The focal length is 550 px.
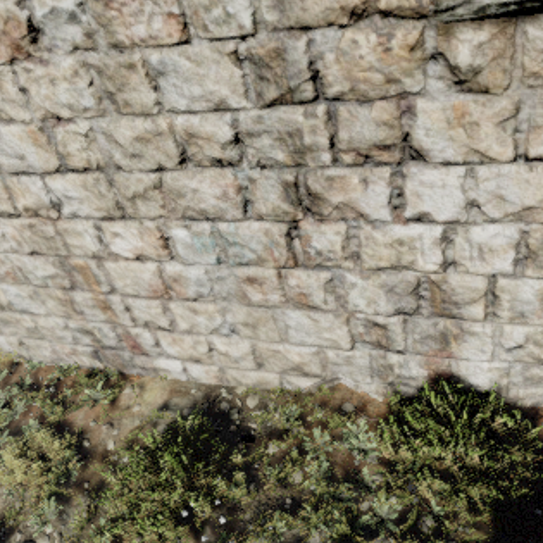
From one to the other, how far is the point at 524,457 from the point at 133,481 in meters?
3.28

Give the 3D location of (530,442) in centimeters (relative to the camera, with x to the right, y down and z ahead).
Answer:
(202, 132, 450)

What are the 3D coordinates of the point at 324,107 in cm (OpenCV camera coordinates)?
(34, -106, 349)

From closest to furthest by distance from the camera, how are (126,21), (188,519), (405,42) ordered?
(405,42)
(126,21)
(188,519)

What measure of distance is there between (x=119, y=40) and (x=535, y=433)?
13.9ft

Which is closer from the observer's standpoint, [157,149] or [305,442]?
[157,149]

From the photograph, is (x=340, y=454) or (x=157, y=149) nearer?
(x=157, y=149)

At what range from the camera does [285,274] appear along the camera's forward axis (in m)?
4.61

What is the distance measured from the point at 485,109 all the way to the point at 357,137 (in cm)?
78

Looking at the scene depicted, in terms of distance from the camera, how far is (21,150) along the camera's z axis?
176 inches

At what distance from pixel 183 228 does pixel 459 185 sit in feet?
7.18

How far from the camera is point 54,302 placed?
593cm

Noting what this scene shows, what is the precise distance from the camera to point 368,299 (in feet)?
14.9

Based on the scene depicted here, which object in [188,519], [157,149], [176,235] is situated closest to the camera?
[157,149]

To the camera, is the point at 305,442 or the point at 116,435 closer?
the point at 305,442

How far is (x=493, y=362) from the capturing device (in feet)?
15.3

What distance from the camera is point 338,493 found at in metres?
4.75

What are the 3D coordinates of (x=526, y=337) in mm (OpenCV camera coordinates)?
(1965, 490, 4374)

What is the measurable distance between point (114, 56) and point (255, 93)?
1015 millimetres

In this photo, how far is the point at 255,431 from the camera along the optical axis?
5.37 metres

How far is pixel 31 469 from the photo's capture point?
5.71 m

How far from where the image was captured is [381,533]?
4397 mm

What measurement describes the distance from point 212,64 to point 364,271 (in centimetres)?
194
